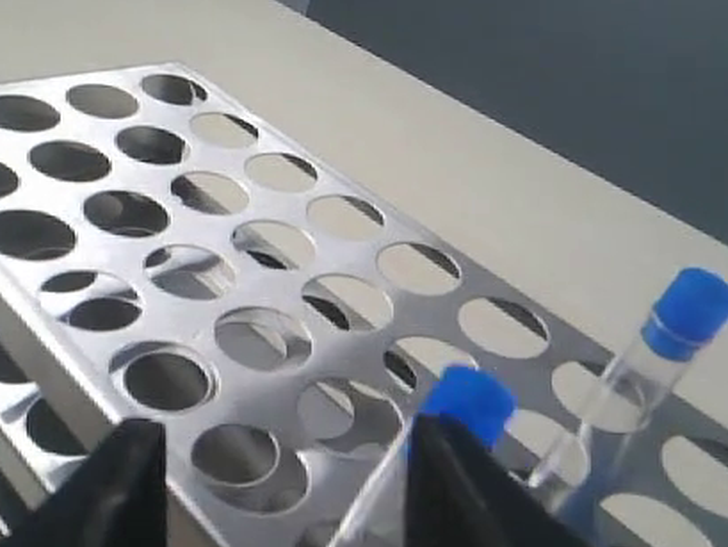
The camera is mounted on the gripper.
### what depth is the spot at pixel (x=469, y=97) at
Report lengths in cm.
94.7

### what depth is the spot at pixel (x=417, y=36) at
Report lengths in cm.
98.0

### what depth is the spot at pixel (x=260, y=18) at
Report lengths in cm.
62.8

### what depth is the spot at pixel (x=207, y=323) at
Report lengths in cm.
18.3

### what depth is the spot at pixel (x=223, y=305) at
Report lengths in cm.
18.9

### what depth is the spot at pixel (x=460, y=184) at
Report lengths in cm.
47.6

